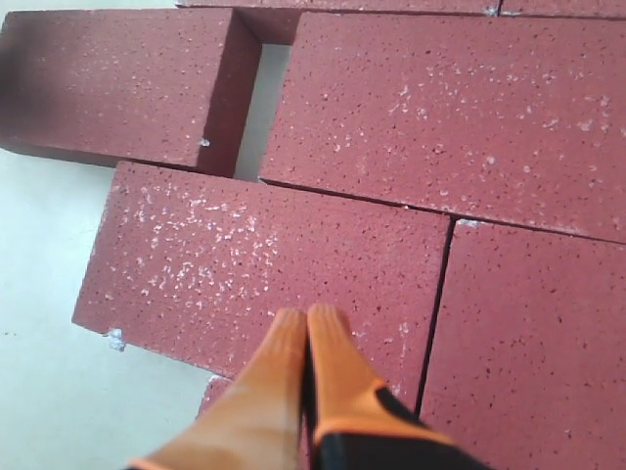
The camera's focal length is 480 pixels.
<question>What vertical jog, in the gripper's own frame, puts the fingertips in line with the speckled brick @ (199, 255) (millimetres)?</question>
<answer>64 millimetres down</answer>
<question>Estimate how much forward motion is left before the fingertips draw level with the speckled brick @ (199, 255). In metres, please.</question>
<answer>0.187 metres</answer>
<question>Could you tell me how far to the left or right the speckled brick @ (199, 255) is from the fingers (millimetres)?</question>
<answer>71 millimetres to the left</answer>
